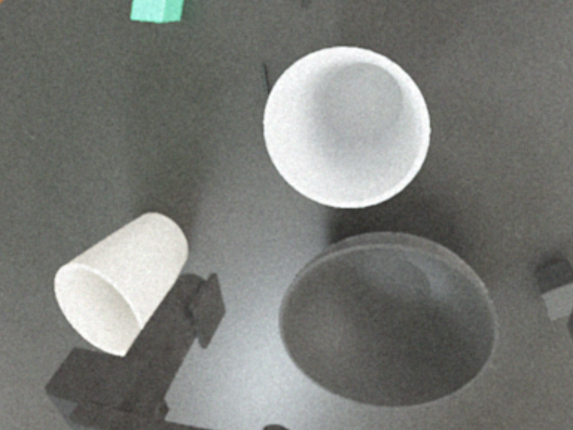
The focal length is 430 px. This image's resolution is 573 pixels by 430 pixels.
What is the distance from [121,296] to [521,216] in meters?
0.35

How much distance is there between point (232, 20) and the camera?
293 mm

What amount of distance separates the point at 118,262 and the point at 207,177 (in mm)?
102

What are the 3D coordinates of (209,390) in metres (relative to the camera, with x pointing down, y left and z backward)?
(0.212, 0.103, -0.495)

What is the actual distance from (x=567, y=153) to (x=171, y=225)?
33.6 centimetres

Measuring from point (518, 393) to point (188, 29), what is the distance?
0.47 m

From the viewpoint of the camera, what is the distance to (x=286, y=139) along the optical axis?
0.815 feet

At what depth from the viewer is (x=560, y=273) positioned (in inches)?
11.39

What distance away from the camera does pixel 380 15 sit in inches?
10.39

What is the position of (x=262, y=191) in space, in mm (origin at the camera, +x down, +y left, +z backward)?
(-19, 20, -349)

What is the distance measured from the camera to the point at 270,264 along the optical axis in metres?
0.38

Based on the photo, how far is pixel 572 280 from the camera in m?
0.27

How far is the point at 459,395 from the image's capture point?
1.298ft

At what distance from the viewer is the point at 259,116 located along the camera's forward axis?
1.053 ft

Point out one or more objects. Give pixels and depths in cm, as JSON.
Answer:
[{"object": "cube", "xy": [558, 289], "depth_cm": 27.8}, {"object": "block", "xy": [158, 2], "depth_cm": 27.3}, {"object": "bowl", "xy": [389, 322], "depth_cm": 36.8}, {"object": "cup", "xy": [346, 127], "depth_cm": 30.2}]
